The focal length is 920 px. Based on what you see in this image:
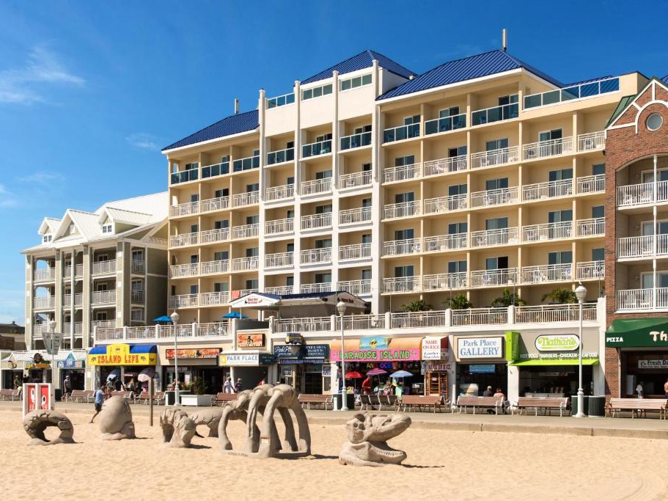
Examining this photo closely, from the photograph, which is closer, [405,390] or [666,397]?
[666,397]

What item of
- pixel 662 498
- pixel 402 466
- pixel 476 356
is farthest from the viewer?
pixel 476 356

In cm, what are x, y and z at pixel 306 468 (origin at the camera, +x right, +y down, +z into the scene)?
(-60, 482, 2037)

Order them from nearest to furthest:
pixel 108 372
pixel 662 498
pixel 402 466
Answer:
pixel 662 498
pixel 402 466
pixel 108 372

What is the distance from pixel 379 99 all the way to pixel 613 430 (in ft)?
110

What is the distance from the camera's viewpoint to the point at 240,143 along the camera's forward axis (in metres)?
66.2

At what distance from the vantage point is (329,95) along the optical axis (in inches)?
2354

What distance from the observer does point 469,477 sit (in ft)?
61.8

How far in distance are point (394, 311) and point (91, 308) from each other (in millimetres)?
25179

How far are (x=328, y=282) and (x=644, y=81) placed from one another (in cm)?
2294

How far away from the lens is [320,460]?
21851 millimetres

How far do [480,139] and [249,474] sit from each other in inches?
1471

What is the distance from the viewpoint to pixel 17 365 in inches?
2817

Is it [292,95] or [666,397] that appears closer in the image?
[666,397]

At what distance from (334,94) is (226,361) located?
1842cm

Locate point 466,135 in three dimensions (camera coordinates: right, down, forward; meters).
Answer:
(7.79, -6.76, 53.86)

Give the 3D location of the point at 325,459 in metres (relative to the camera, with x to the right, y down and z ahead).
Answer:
(-0.19, 5.00, 22.01)

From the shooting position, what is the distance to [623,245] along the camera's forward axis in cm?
4175

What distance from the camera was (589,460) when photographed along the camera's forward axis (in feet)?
71.9

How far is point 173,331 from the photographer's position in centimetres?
6138

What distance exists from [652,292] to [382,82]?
78.7 ft

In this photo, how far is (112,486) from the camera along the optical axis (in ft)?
58.3

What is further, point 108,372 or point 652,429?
point 108,372
